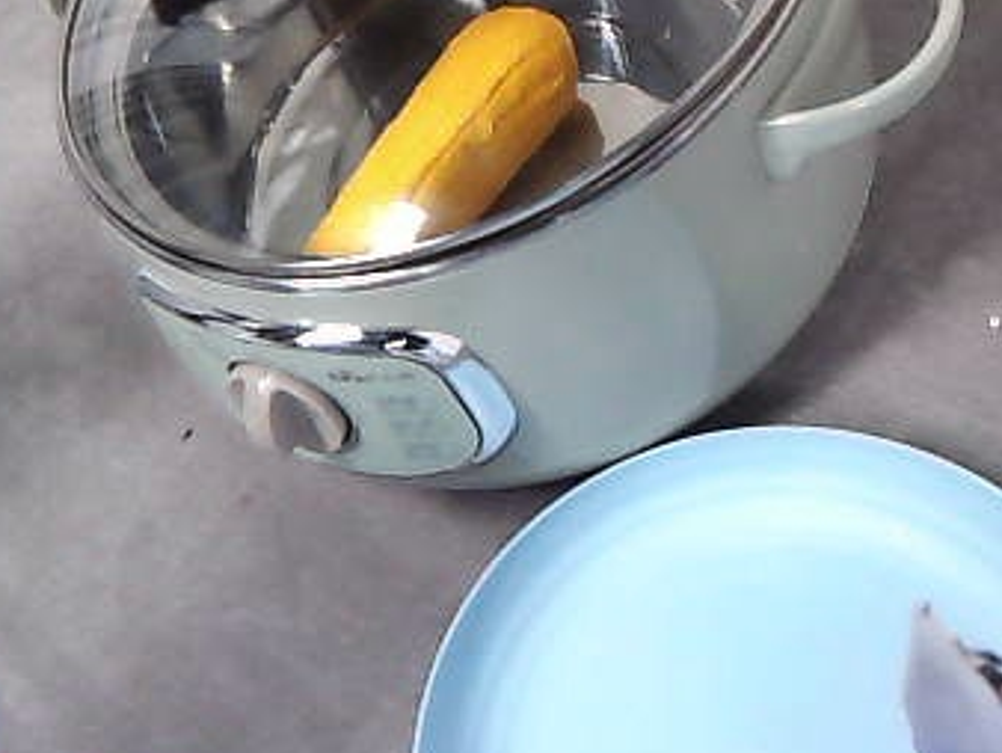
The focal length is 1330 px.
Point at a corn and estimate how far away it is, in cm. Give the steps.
Position in the image: (490, 99)
Endpoints: (401, 110), (502, 188)
Apparent span = sqrt((502 - 401)**2 + (188 - 110)**2) = 128 px
Physical span ~ 4.1 cm
Distance = focal length * physical span / apparent span = 1330 * 4.1 / 128 = 42.6 cm
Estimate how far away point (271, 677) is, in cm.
44.5
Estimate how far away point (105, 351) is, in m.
0.546
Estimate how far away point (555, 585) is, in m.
0.417
